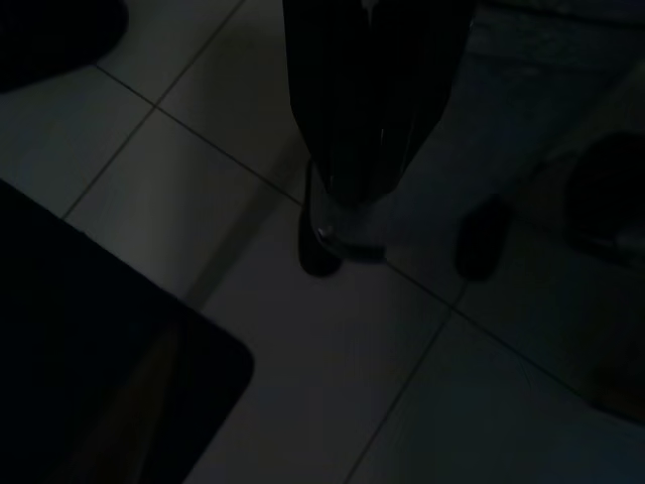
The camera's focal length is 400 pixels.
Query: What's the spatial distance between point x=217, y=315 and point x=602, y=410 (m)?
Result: 0.633 m
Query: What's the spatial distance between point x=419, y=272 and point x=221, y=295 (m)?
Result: 0.319 m
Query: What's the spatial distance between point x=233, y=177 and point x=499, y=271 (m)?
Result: 0.459 m
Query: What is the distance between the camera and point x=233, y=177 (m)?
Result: 0.657 m
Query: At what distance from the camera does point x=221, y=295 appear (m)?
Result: 0.635 m
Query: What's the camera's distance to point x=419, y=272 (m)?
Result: 0.641 m
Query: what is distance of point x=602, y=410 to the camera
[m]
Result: 0.630 m
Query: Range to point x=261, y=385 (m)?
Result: 0.626 m
